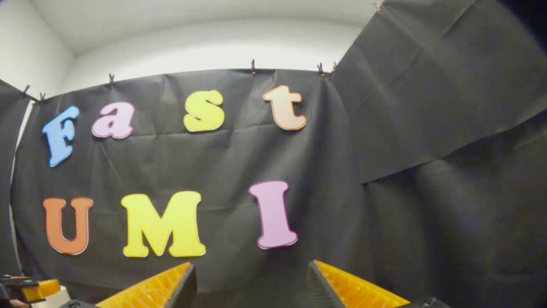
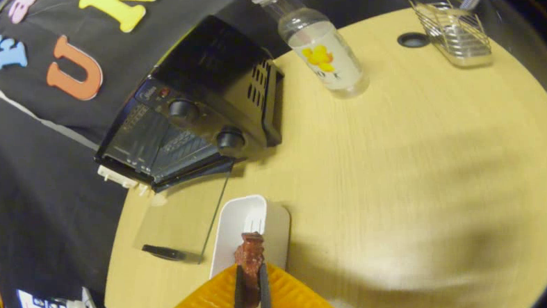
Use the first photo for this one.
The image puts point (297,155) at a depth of 99 centimetres.
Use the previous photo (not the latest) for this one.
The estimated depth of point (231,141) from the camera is 99 centimetres.
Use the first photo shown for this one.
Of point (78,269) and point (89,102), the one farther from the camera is point (89,102).
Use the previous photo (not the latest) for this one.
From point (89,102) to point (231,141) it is 83 centimetres.
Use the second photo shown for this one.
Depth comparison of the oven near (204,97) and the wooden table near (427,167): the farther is the oven.
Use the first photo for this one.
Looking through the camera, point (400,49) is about 68 centimetres away.
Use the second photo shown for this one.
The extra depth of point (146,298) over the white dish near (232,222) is 10 centimetres.
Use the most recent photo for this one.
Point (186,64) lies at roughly 22 centimetres from the camera.
